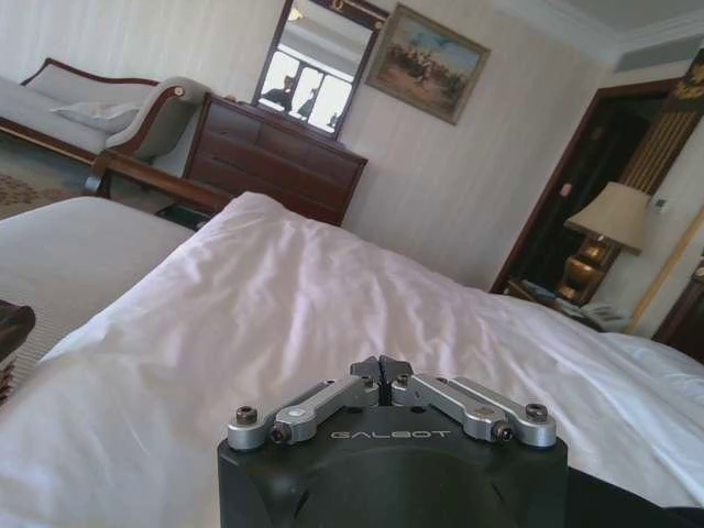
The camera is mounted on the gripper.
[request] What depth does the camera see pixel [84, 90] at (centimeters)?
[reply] The depth is 299.8 cm.
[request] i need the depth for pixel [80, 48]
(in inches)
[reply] That's 121.5 in.
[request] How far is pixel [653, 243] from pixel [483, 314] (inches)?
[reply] Approximately 62.7 in.
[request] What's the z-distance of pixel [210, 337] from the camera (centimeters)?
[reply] Looks like 61.5 cm.
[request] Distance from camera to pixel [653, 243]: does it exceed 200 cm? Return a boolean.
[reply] True
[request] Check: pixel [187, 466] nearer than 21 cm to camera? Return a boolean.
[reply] False
